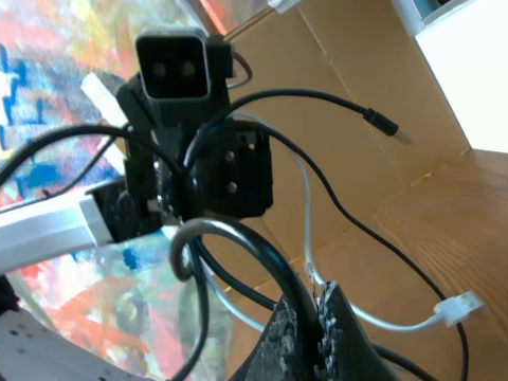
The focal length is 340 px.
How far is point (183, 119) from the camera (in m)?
0.234
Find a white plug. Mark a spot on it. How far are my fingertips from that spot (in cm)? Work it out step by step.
Where the fingertips would meet: pixel (305, 314), depth ≈ 9.5 cm
White plug: pixel (458, 306), depth ≈ 49.5 cm
Ahead = object depth - fingertip depth = 49.5 - 9.5 = 40.0 cm
Right of the fingertips ≈ 22.2 cm
Down from the fingertips ≈ 13.6 cm
Total distance = √(ahead² + right² + down²) = √(40.0² + 22.2² + 13.6²) = 47.7 cm
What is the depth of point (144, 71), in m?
0.215
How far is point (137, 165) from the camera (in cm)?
23.7
